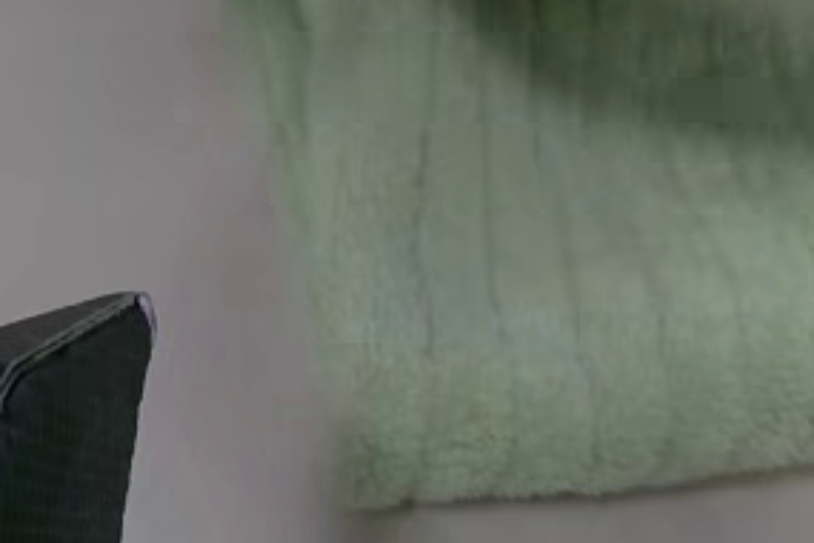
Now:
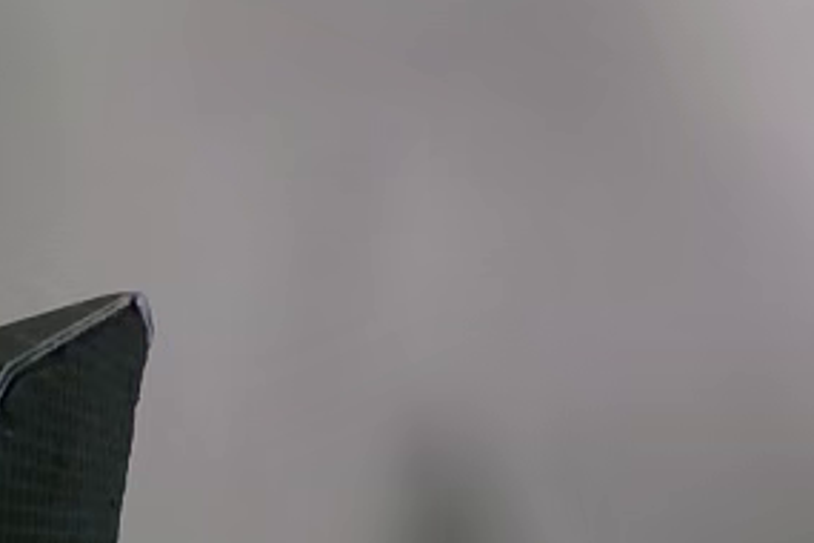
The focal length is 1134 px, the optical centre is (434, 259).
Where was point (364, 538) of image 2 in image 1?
hidden
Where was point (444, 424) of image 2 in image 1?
[209, 303]
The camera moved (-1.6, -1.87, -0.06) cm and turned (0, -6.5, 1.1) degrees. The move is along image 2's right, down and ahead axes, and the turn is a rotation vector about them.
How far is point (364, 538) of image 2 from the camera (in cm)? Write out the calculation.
In image 1: hidden, so can't triangulate
Estimated depth ~ 16.4 cm
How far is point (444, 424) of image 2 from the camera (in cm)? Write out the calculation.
In image 1: (209, 303)
Lens distortion: small
Without the rotation = (209, 303) rotated by (0, 6.5, -1.1) degrees = (341, 305)
Parallax in y = 305 - 424 = -119 px
Pixels from centre = 305 - 259 = 46 px
Depth = (focal length * move down - pixels from centre * move ahead) / parallax = (1134 * (-1.87) - 46 * (-0.06)) / (-119) = (-2120.58 - (-2.76)) / (-119) = -2117.82 / (-119) = 17.8 cm
